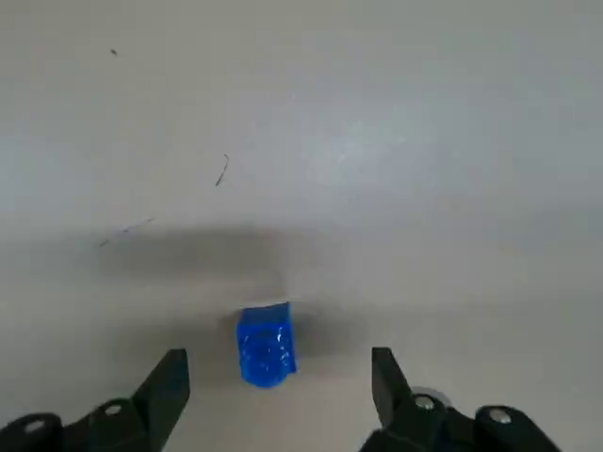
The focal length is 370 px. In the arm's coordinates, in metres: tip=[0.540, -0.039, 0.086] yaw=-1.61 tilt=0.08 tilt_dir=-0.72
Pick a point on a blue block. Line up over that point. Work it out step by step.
Blue block: pixel (265, 345)
Going straight down, the gripper lands at: (283, 323)
Gap right in the picture ≈ -0.010 m
Gap up in the picture ≈ -0.008 m
Picture right, in the arm's axes = (cos(yaw), sin(yaw)) = (cos(-1.61), sin(-1.61)) = (-0.039, -0.999)
Picture up, in the arm's axes = (-sin(yaw), cos(yaw)) = (0.999, -0.039)
Move = gap right · picture right + gap up · picture up = -0.010 · (-0.039, -0.999) + (-0.008) · (0.999, -0.039) = (-0.008, 0.010) m
Target = tip + move = (0.540, -0.039) + (-0.008, 0.010) = (0.532, -0.029) m
Length of the move = √((-0.008)² + 0.010²) = 0.013 m
Lined up before the move (within 0.02 m)? 0.013 < 0.02, so yes
